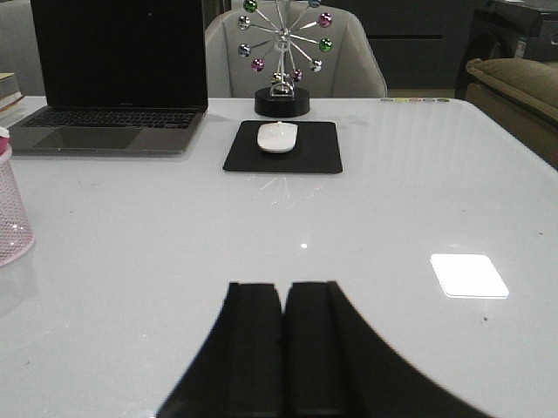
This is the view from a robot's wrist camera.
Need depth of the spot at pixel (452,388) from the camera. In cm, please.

28.7 centimeters

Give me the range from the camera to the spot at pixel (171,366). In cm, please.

30.3 centimeters

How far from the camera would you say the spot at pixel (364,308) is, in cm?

35.1 centimeters

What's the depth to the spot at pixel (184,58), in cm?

76.9 centimeters

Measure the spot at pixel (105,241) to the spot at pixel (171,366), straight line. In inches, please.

7.1 inches

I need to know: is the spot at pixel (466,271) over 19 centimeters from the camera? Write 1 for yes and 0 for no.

1

